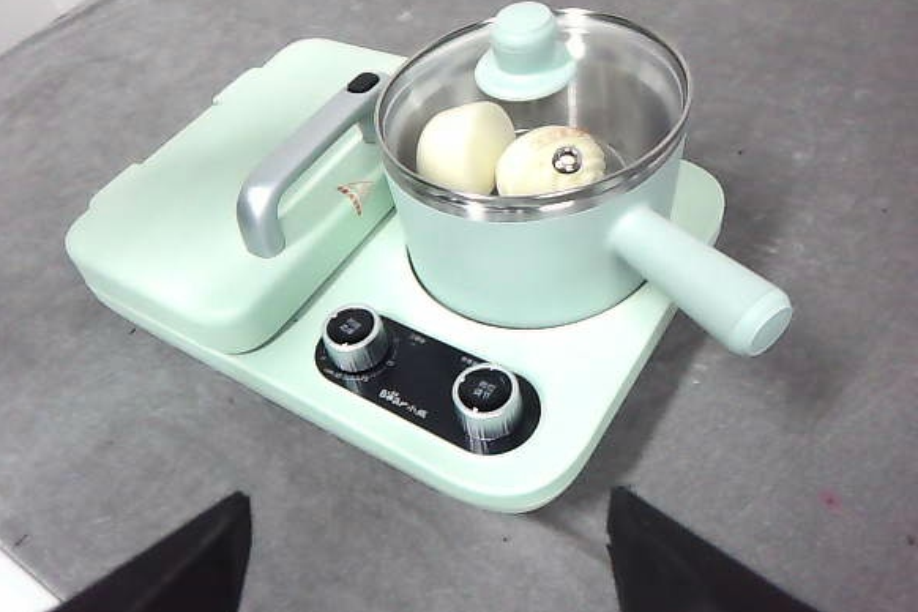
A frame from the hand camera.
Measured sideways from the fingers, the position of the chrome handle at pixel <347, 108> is 1.8 in to the left.
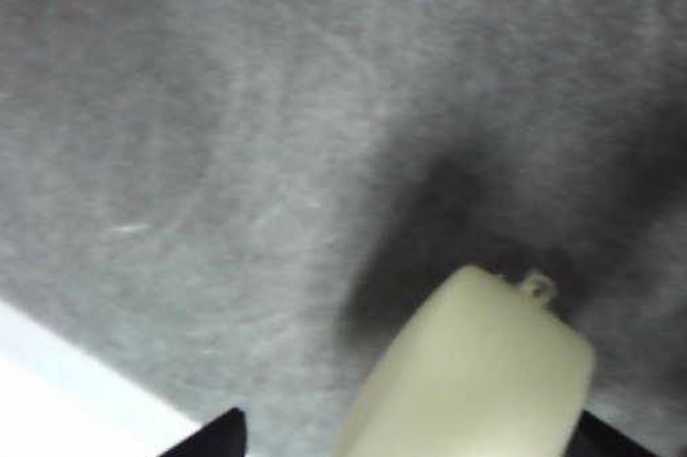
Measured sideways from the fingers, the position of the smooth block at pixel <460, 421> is 0.3 in to the right.
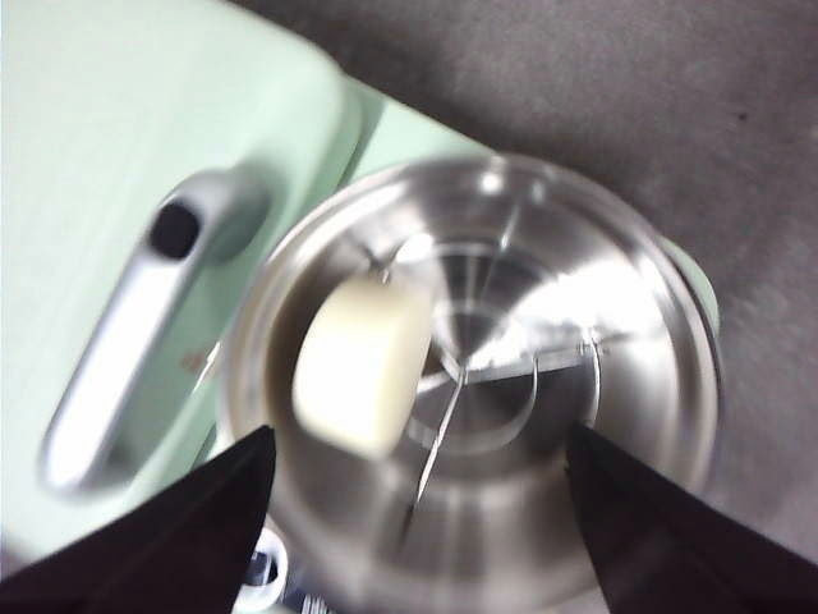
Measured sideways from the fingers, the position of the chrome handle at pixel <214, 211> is 2.7 in to the left.
